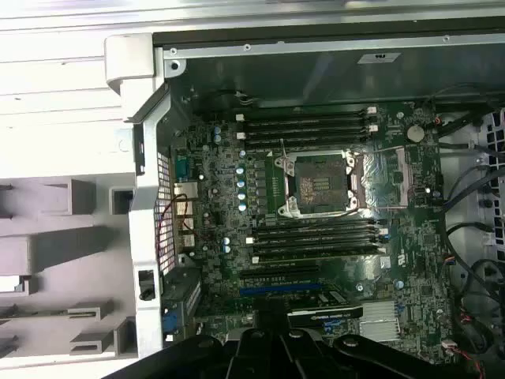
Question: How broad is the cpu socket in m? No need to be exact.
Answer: 0.09 meters

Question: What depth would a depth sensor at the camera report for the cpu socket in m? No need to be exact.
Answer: 0.36 meters

